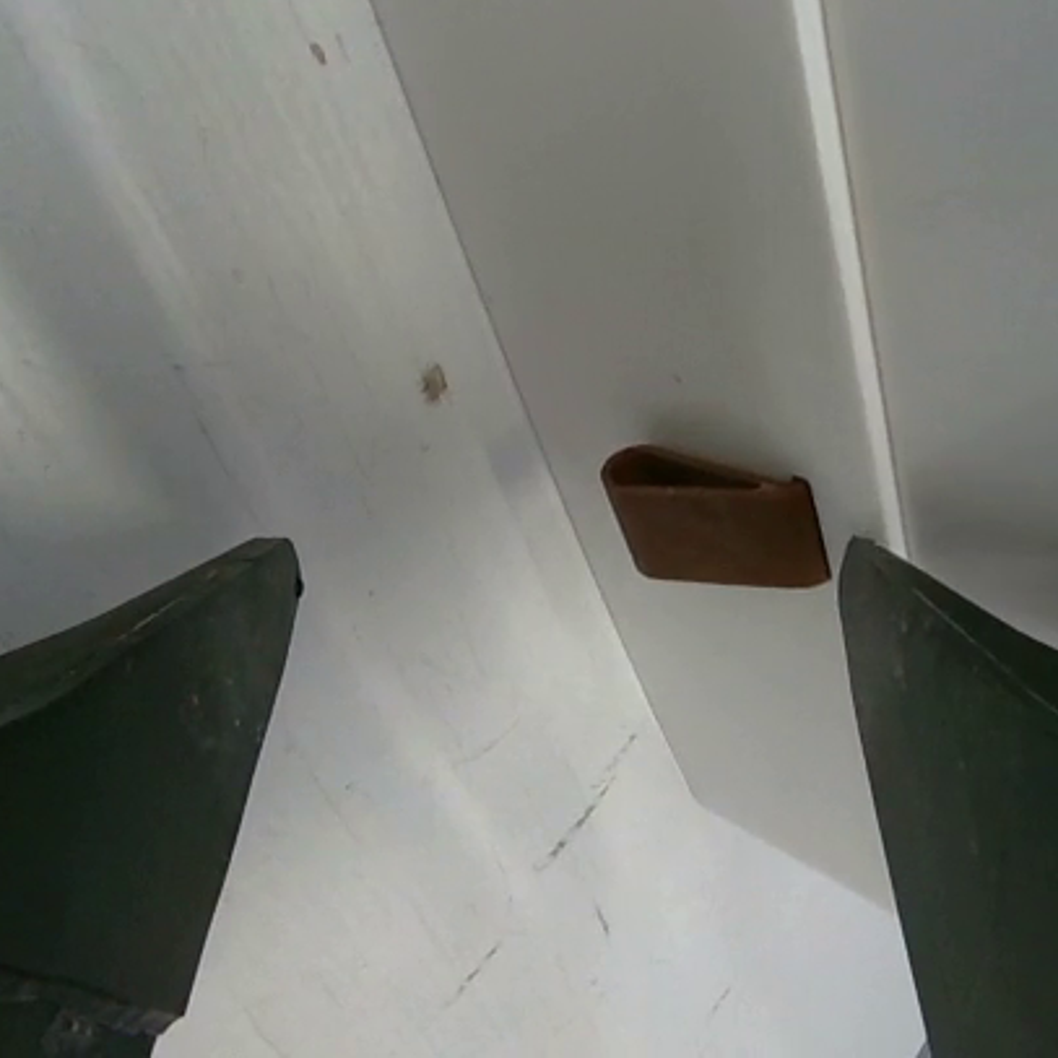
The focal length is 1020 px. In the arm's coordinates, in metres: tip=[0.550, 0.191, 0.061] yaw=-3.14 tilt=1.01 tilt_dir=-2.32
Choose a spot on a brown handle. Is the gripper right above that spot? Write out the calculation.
Brown handle: pixel (716, 521)
Where the gripper would land: (420, 516)
Error right in the picture: about 0.020 m
Error up in the picture: about 0.005 m
Picture right, in the arm's axes = (cos(yaw), sin(yaw)) = (cos(-3.14), sin(-3.14)) = (-1.000, -0.002)
Picture up, in the arm's axes = (-sin(yaw), cos(yaw)) = (0.002, -1.000)
Move = error right * picture right + error up * picture up = 0.020 * (-1.000, -0.002) + 0.005 * (0.002, -1.000) = (-0.020, -0.005) m
New position = tip + move = (0.550, 0.191) + (-0.020, -0.005) = (0.530, 0.186) m
Length of the move = sqrt((-0.020)^2 + (-0.005)^2) = 0.021 m
Lined up (within 0.02 m)? 0.021 >= 0.02, so no
